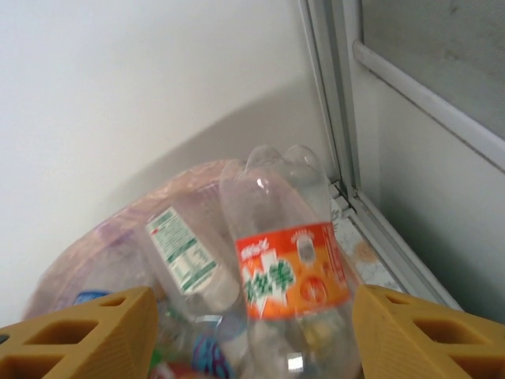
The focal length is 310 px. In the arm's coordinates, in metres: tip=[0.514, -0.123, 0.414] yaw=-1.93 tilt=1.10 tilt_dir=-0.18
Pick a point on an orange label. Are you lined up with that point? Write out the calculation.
Orange label: at (292, 276)
Going straight down, the gripper lands at: (305, 340)
Error right in the image: about 0.000 m
Error up in the image: about 0.027 m
Image right, in the arm's axes = (cos(yaw), sin(yaw)) = (cos(-1.93), sin(-1.93)) = (-0.352, -0.936)
Image up, in the arm's axes = (-sin(yaw), cos(yaw)) = (0.936, -0.352)
Move = error right * image right + error up * image up = 0.000 * (-0.352, -0.936) + 0.027 * (0.936, -0.352) = (0.025, -0.010) m
New position = tip + move = (0.514, -0.123) + (0.025, -0.010) = (0.539, -0.133) m
Length of the move = sqrt(0.025^2 + (-0.010)^2) = 0.027 m
Lined up (within 0.02 m)? 0.027 >= 0.02, so no
